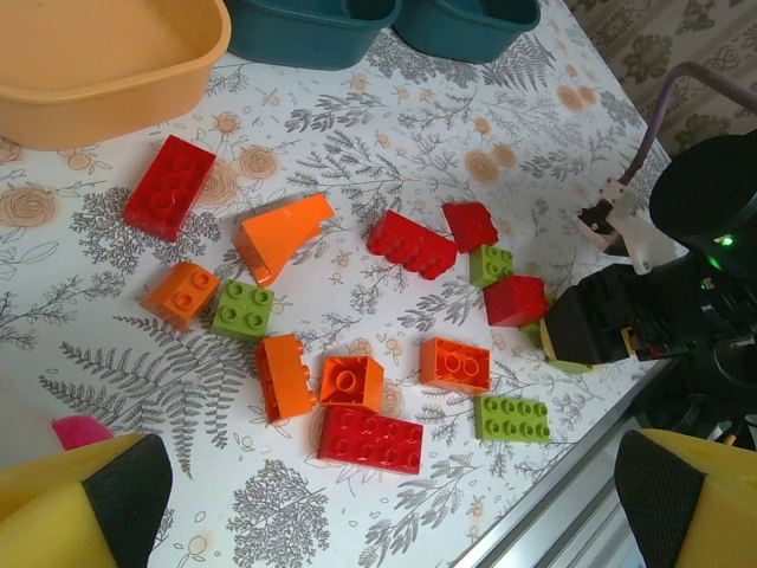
The Euclidean distance from the gripper fingertips to the legos at (367, 438) is 20cm.
